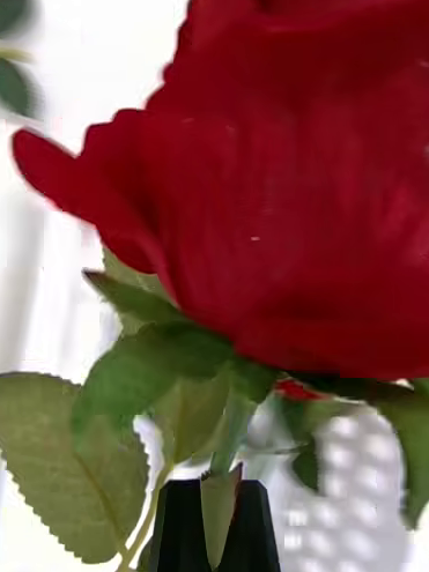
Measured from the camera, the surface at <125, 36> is 31 cm away.
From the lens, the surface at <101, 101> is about 31 cm away.
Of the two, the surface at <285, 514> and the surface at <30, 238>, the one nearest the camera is the surface at <30, 238>.
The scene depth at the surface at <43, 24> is 29 cm.
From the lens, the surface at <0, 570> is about 32 cm away.
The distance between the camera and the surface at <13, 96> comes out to 29 cm.
